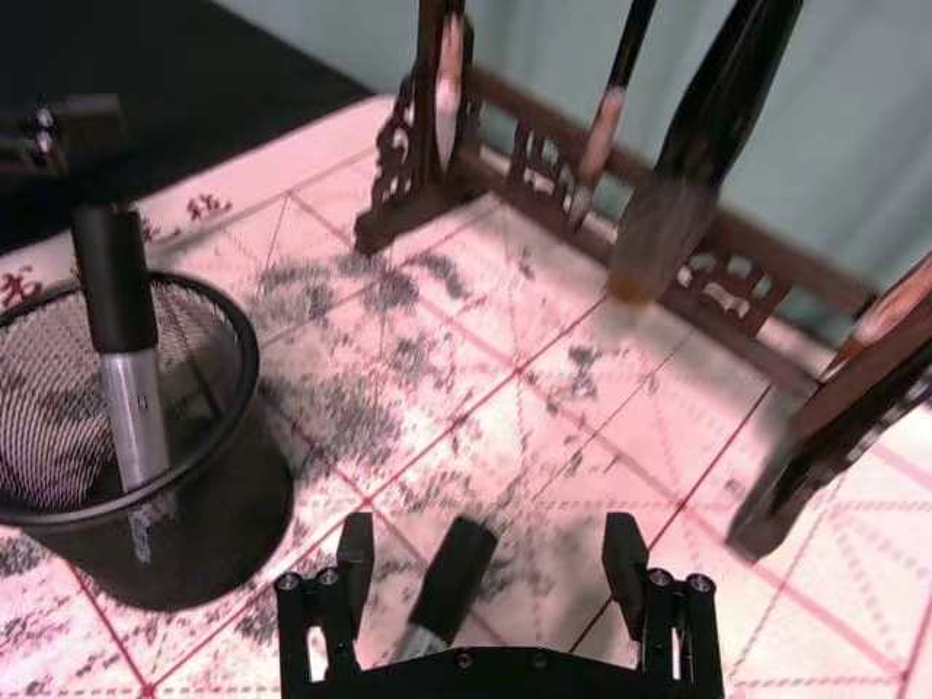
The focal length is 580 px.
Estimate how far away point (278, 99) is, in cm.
43.7
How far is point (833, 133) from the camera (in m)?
0.278
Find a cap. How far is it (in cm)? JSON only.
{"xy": [450, 578], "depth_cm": 21.2}
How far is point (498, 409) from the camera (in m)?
0.279
